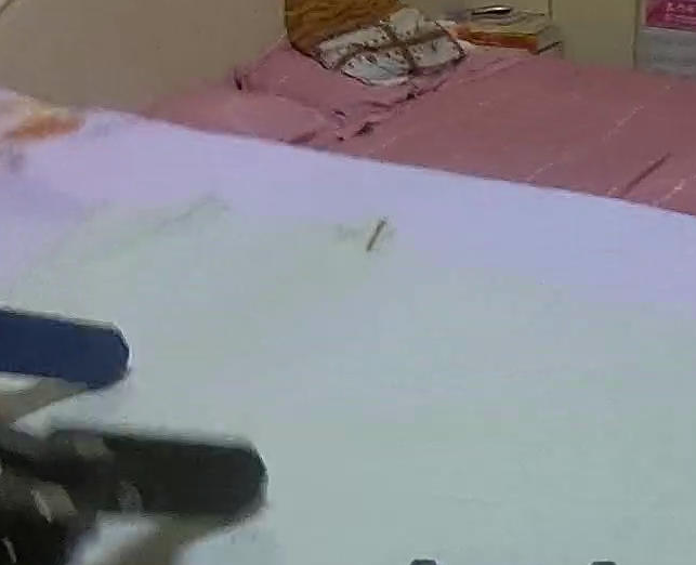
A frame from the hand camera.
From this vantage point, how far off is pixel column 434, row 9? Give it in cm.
About 243.8 cm
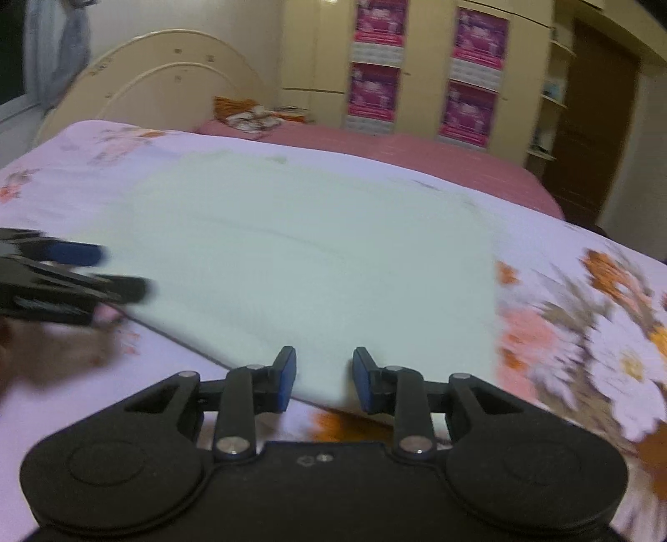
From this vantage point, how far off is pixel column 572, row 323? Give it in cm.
About 21.1 cm
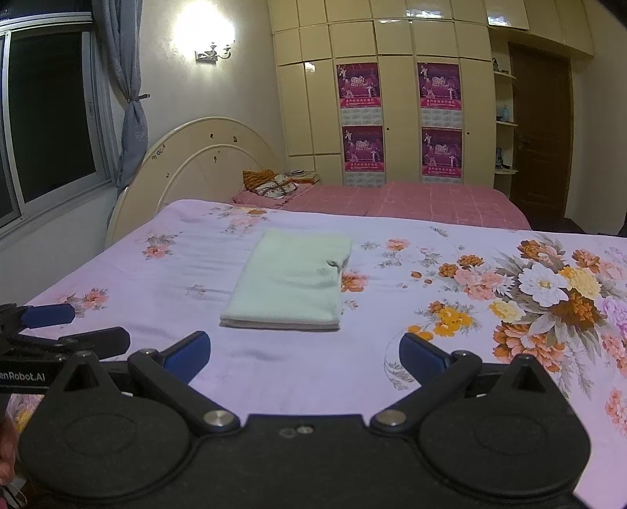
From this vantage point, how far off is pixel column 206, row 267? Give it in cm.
About 63.1 cm
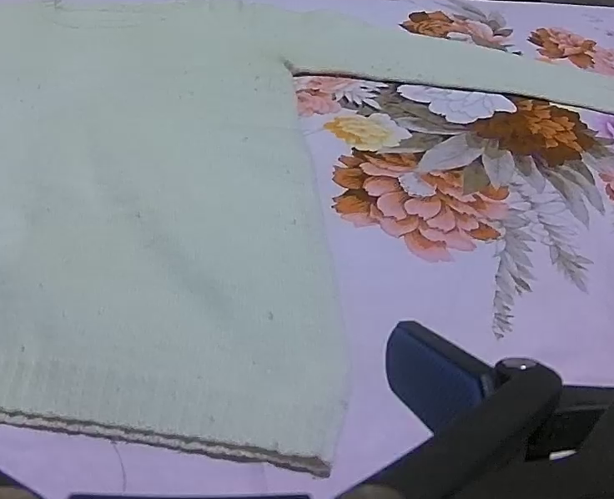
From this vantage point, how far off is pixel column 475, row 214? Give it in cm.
About 38.6 cm
